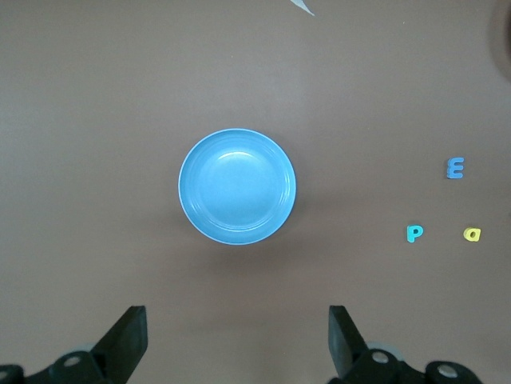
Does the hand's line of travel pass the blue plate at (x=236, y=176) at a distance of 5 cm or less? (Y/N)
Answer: N
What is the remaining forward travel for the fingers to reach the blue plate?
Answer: approx. 37.7 cm
